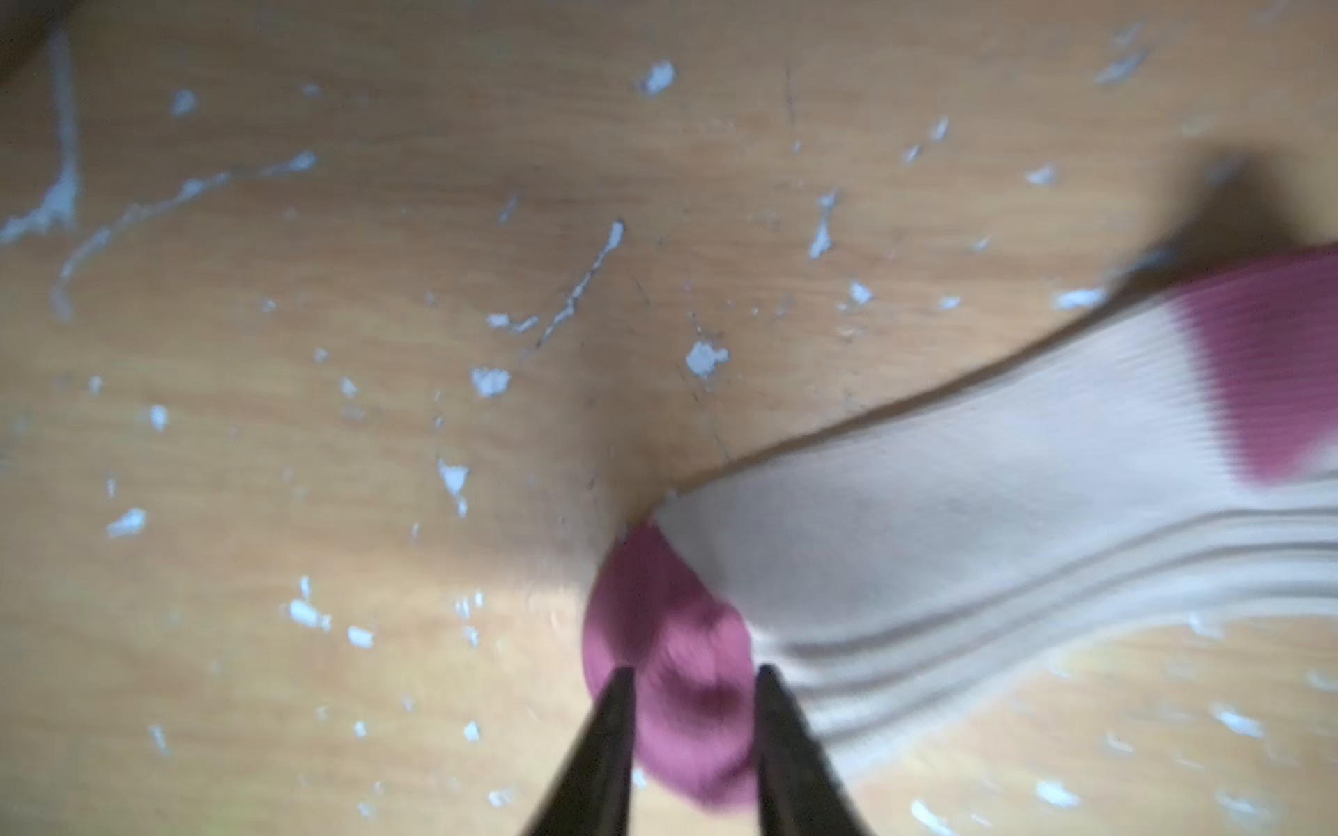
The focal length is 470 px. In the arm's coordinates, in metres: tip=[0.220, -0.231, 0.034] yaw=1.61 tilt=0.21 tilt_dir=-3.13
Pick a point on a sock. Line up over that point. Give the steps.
Sock: pixel (1108, 492)
Where the gripper would land: (678, 636)
Gap right in the picture ≈ 0.101 m
Gap up in the picture ≈ 0.029 m
Picture right, in the arm's axes = (cos(yaw), sin(yaw)) = (cos(1.61), sin(1.61)) = (-0.039, 0.999)
Picture up, in the arm's axes = (-sin(yaw), cos(yaw)) = (-0.999, -0.039)
Move = gap right × picture right + gap up × picture up = 0.101 × (-0.039, 0.999) + 0.029 × (-0.999, -0.039) = (-0.033, 0.100) m
Target = tip + move = (0.220, -0.231) + (-0.033, 0.100) = (0.187, -0.131) m
Length of the move = √((-0.033)² + 0.100²) = 0.105 m
Lined up before the move (within 0.02 m)? 0.105 ≥ 0.02, so no
